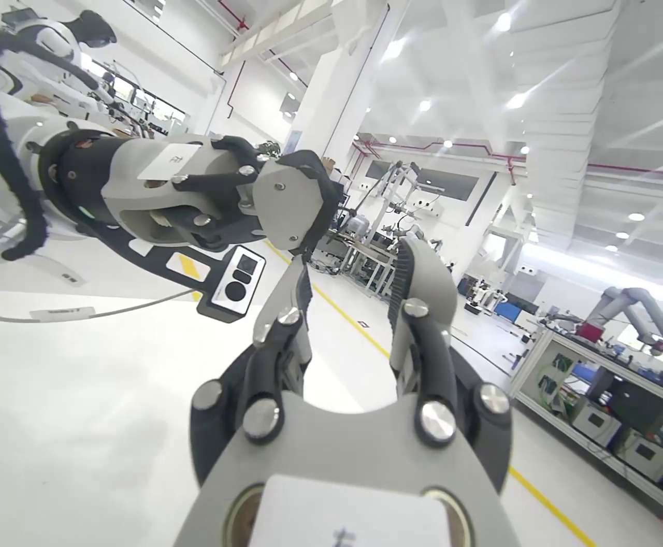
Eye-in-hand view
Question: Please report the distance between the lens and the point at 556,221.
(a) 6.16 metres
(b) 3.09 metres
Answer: (a)

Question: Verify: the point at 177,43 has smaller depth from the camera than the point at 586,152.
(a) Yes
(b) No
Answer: (b)

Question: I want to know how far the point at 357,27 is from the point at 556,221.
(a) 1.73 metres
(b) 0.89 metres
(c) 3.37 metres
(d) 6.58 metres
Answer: (d)

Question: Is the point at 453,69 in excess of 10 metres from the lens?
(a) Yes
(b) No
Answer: (b)

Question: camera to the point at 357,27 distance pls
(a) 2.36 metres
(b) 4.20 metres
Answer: (b)

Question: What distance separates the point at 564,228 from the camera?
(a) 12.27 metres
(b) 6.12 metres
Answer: (b)

